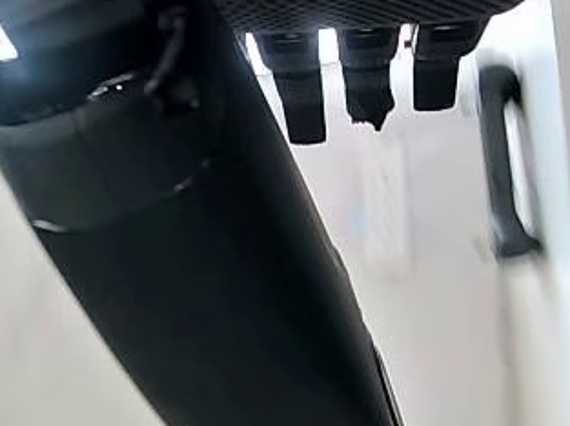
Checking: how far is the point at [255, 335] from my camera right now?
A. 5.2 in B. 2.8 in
B
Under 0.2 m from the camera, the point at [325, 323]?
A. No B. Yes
B
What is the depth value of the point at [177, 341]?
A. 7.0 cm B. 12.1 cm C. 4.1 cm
A
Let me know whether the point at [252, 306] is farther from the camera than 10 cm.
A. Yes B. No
B
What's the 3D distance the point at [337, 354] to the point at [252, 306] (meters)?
0.016 m
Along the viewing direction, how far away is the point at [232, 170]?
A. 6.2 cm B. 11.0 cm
A
